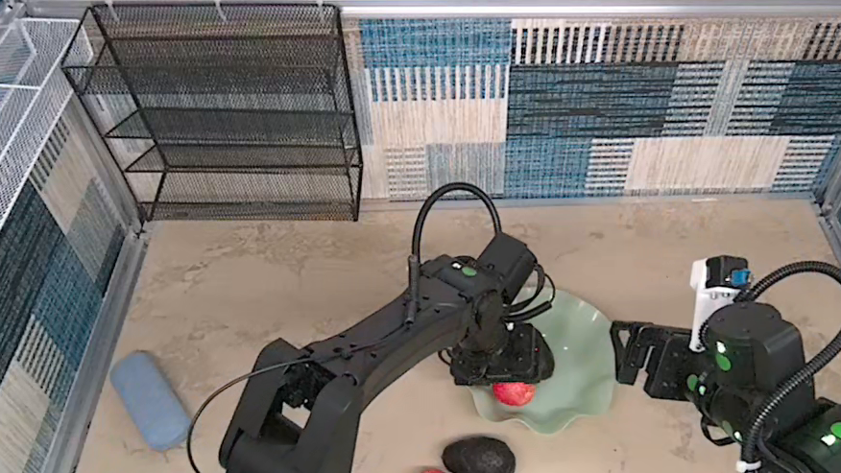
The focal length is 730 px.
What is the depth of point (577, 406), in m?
0.969
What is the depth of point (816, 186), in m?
1.266
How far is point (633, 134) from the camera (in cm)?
118.2
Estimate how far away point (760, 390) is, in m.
0.583
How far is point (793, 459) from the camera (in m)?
0.554
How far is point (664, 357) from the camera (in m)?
0.692
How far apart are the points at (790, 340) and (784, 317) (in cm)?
56.9
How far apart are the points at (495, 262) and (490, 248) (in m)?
0.018
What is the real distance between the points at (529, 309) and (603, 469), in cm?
25.1
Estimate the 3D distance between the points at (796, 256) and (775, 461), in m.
0.687
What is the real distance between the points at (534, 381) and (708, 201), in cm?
56.9
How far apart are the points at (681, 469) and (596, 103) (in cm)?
55.8
